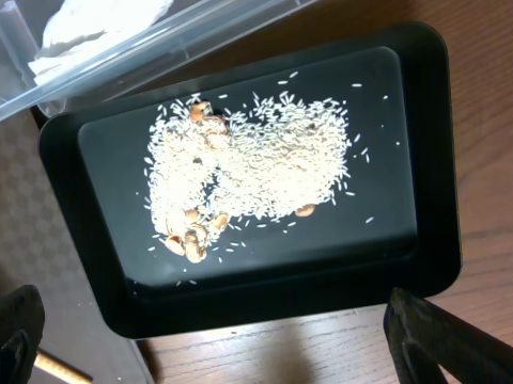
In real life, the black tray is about 27.5cm long.
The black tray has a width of 19.1cm.
